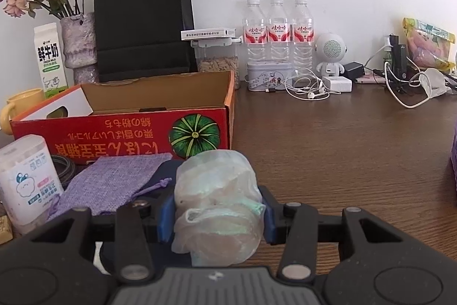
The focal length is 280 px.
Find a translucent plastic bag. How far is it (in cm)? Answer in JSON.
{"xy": [219, 214], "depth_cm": 10.3}
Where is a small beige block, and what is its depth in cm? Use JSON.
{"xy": [2, 234], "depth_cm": 19.1}
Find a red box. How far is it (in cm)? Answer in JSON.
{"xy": [182, 115], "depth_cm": 29.9}
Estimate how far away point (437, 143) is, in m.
0.31
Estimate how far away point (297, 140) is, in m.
0.37
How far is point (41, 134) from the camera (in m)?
0.33
